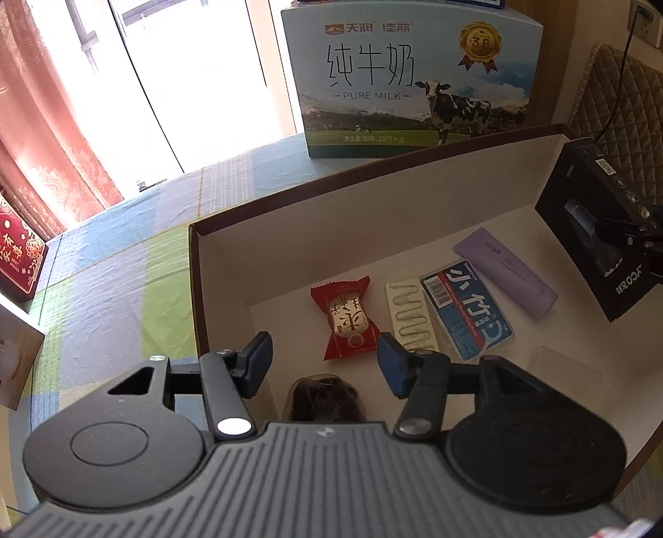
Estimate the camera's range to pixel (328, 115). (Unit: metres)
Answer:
0.332
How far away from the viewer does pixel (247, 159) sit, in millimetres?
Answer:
413
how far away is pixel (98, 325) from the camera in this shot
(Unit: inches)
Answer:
11.3
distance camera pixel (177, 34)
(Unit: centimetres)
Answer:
92.5
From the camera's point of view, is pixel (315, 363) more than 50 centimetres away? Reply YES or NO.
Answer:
NO.
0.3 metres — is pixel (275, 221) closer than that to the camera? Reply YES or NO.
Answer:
YES.
